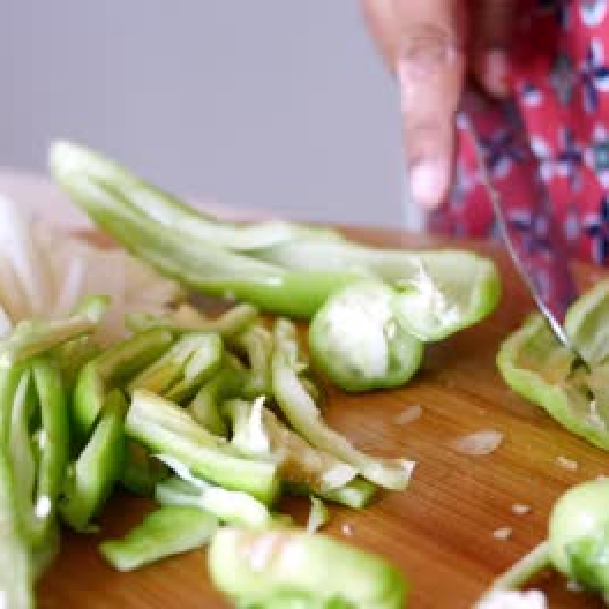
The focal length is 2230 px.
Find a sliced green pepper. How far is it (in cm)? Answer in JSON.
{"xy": [273, 254], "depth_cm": 68.3}
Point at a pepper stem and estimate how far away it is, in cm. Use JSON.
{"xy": [522, 570], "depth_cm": 53.2}
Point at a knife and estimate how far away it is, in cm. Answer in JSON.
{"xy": [522, 211], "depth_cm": 70.3}
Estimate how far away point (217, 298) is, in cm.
69.7
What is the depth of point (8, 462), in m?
0.556
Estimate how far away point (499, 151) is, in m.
0.715
